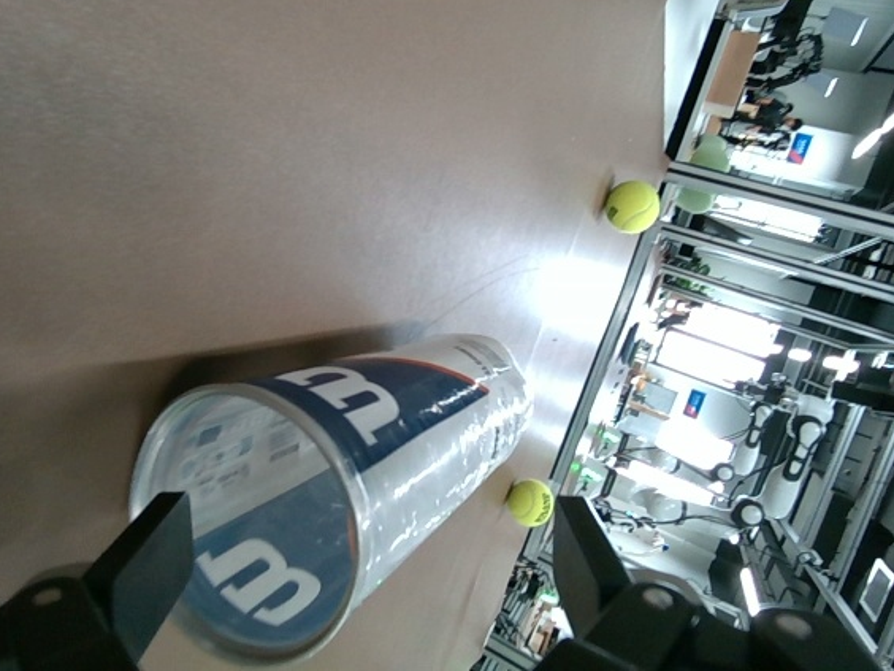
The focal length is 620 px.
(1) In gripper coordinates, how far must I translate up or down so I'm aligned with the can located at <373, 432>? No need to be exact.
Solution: Up: 0.02 meters.
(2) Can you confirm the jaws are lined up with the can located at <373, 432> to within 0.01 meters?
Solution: No.
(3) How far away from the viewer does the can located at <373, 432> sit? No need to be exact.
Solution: 0.18 meters.
